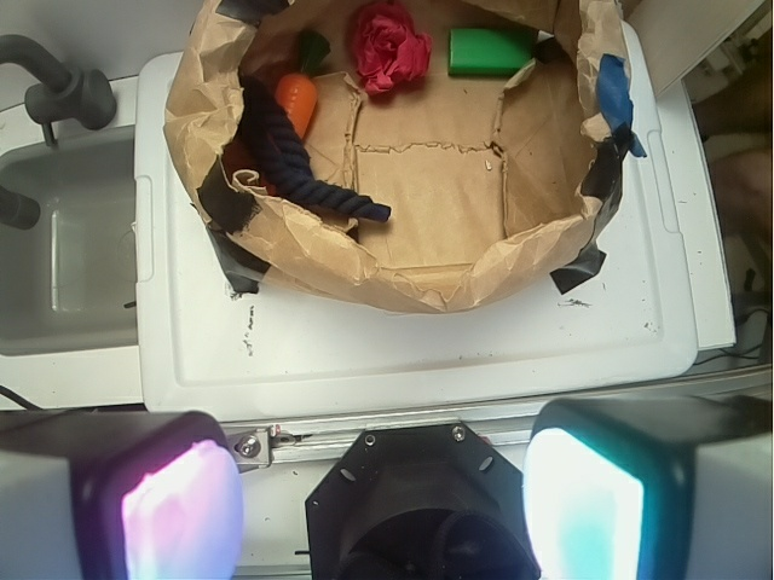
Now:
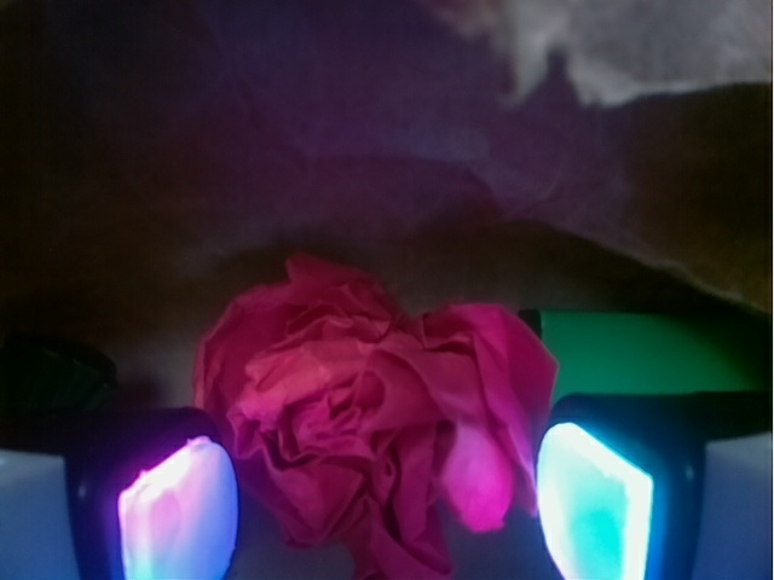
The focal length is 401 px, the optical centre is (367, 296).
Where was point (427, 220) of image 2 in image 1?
[418, 0]
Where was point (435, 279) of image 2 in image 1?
[422, 23]
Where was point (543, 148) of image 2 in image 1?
out of view
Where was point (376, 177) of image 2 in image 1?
out of view
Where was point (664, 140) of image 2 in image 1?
out of view
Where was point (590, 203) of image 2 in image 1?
out of view
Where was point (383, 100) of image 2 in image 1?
out of view
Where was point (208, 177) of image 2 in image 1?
out of view
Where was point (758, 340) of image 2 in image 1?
[526, 39]
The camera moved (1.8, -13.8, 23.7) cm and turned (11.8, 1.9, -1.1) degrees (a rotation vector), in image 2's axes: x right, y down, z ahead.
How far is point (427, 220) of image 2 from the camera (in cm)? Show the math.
Match in image 1: (418, 0)
Lens distortion: too large to triangulate
Estimated depth ~ 8.1 cm
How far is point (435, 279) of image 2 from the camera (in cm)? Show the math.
Match in image 1: (422, 23)
Lens distortion: too large to triangulate
Estimated depth ~ 9.2 cm
